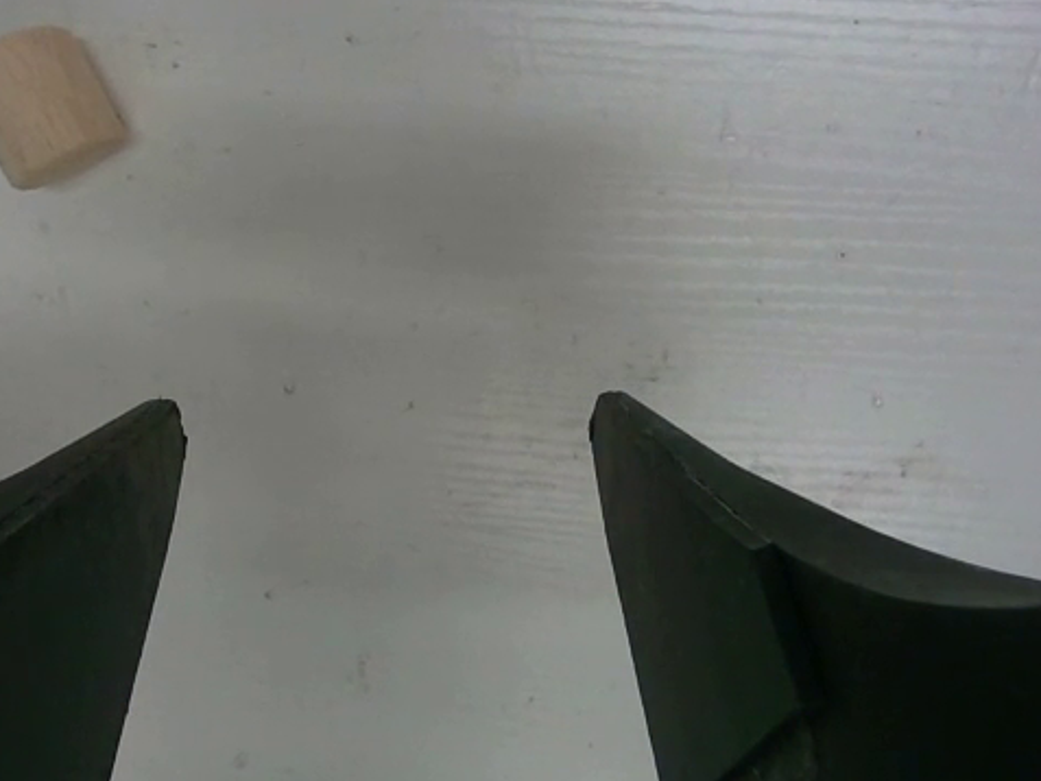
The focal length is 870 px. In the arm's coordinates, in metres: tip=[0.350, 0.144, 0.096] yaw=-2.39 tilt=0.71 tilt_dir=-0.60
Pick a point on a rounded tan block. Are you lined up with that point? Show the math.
Rounded tan block: at (31, 90)
Spot straight below the gripper: (446, 329)
Gap right in the image ≈ -0.089 m
Gap up in the image ≈ 0.059 m
Image right, in the arm's axes = (cos(yaw), sin(yaw)) = (cos(-2.39), sin(-2.39)) = (-0.731, -0.683)
Image up, in the arm's axes = (-sin(yaw), cos(yaw)) = (0.683, -0.731)
Move = gap right * image right + gap up * image up = -0.089 * (-0.731, -0.683) + 0.059 * (0.683, -0.731) = (0.105, 0.018) m
New position = tip + move = (0.350, 0.144) + (0.105, 0.018) = (0.455, 0.162) m
Length of the move = sqrt(0.105^2 + 0.018^2) = 0.107 m
Lined up (within 0.02 m)? 0.107 >= 0.02, so no
